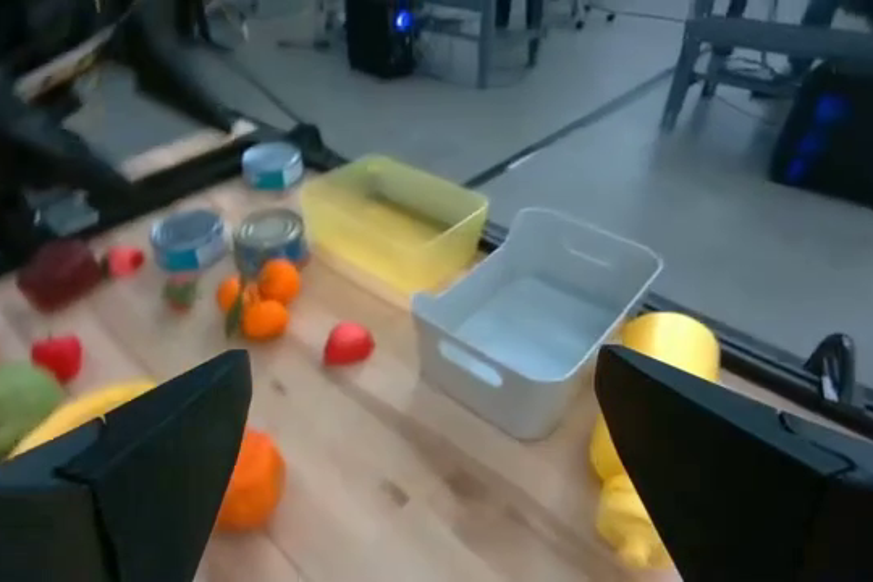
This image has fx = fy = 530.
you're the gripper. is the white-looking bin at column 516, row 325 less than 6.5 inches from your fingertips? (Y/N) N
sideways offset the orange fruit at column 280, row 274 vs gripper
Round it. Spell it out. Left by five inches
